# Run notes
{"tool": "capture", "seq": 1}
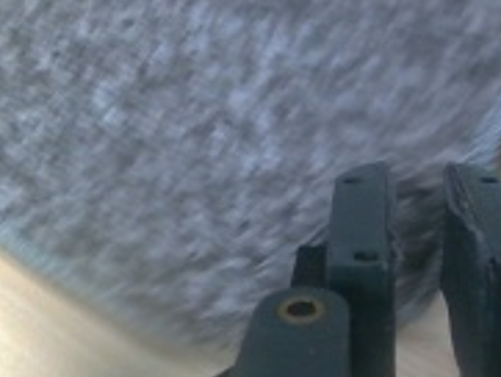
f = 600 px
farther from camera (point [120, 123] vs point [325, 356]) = Point [120, 123].
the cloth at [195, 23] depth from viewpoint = 0.173 meters.
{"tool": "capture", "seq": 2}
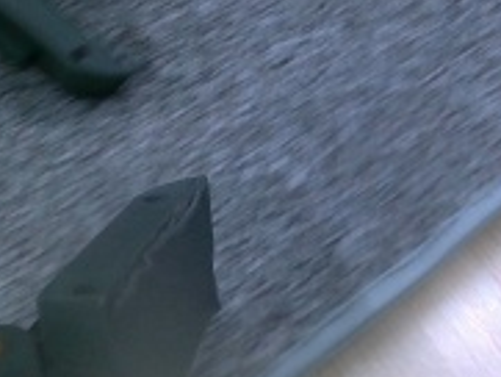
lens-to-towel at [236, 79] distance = 0.150 meters.
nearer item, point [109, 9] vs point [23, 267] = Point [23, 267].
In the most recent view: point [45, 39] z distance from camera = 0.141 meters.
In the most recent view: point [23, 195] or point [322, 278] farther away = Point [23, 195].
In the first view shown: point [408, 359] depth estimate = 0.129 meters.
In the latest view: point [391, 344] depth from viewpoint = 0.116 meters.
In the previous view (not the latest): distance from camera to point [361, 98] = 0.149 meters.
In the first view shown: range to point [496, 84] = 0.137 meters.
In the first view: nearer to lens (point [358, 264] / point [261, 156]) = Point [358, 264].
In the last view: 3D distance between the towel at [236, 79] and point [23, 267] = 0.064 meters.
